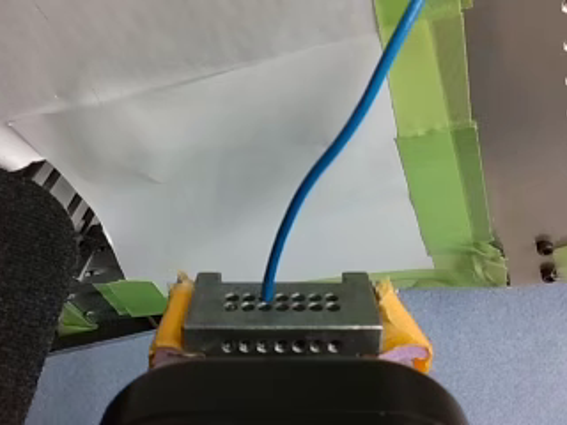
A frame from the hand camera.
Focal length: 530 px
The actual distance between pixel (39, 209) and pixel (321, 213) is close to 0.217 m.
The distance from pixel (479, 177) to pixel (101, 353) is 0.382 m.
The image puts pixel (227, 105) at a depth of 0.320 m.
